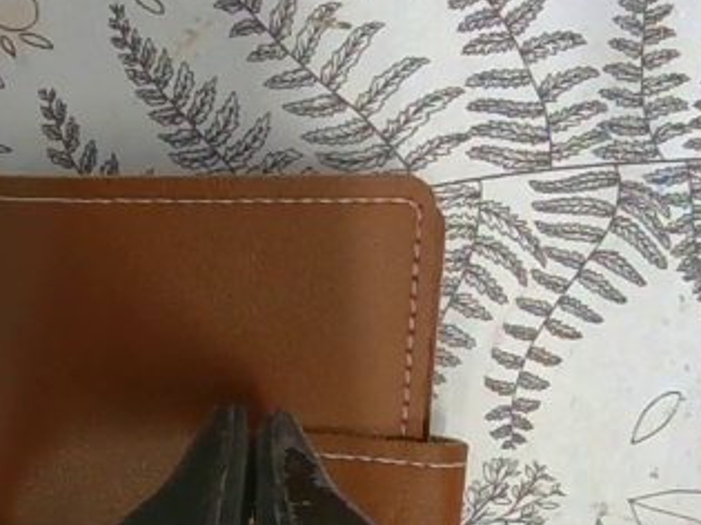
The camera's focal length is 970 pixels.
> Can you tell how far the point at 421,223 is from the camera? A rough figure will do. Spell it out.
fifteen centimetres
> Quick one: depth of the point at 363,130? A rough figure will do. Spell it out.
seventeen centimetres
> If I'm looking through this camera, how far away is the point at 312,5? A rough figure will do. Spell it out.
sixteen centimetres
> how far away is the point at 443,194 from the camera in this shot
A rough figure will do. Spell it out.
seventeen centimetres
